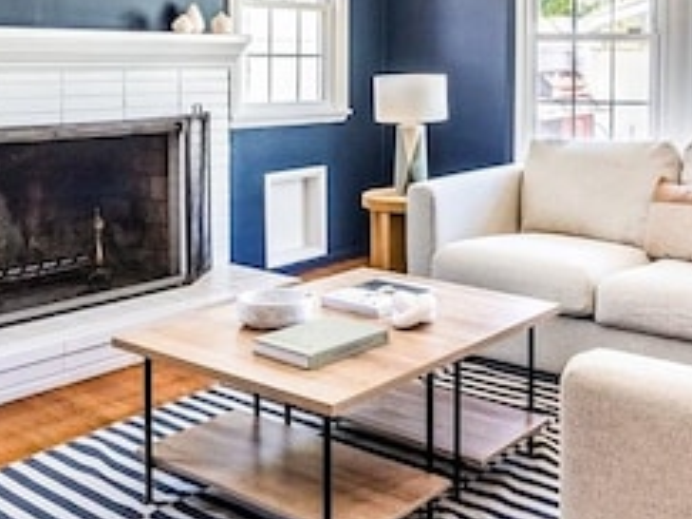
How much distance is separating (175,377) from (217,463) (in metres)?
1.18

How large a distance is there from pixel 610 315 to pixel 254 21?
263 cm

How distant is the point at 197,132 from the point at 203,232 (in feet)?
1.52

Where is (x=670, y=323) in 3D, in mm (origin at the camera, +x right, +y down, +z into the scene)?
(1091, 217, 3186)

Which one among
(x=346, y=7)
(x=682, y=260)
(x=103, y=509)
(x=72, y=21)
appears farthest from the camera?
(x=346, y=7)

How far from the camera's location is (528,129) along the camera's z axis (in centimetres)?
511

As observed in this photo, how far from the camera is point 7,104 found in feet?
13.1

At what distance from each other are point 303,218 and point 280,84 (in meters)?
0.74

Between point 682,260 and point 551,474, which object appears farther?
point 682,260

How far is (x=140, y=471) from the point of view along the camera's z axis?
9.95 feet

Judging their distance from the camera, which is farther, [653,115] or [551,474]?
[653,115]

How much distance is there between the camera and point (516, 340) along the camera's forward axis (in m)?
3.78

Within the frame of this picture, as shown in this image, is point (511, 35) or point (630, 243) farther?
point (511, 35)

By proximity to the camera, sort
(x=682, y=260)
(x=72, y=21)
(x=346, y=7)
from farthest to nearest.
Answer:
(x=346, y=7)
(x=72, y=21)
(x=682, y=260)

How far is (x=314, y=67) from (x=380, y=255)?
1288mm

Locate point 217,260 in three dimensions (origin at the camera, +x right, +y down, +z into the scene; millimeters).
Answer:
(-588, -2, 4796)

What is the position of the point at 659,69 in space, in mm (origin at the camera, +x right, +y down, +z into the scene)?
(1566, -945, 4668)

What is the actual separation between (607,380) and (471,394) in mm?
1801

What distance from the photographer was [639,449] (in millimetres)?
1578

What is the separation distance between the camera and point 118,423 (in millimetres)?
3453

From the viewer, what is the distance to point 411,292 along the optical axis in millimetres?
3039

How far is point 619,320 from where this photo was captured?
3332 mm

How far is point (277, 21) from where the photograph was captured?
17.0 feet
